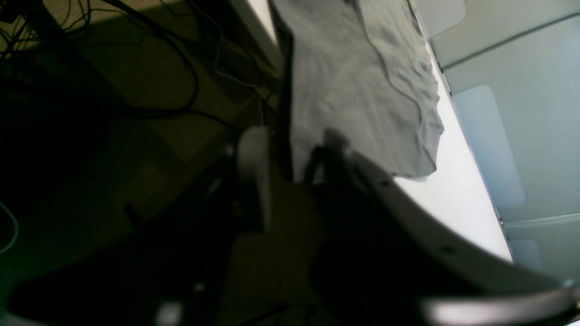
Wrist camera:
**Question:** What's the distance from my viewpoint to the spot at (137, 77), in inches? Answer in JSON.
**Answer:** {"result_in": 30.3}

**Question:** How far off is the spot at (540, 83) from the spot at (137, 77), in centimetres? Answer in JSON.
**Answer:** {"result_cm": 119.1}

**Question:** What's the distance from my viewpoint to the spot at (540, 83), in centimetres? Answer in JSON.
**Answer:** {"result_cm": 69.8}

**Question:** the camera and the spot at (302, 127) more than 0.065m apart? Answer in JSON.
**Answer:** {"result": true}

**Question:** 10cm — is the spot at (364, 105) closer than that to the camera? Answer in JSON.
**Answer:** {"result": false}

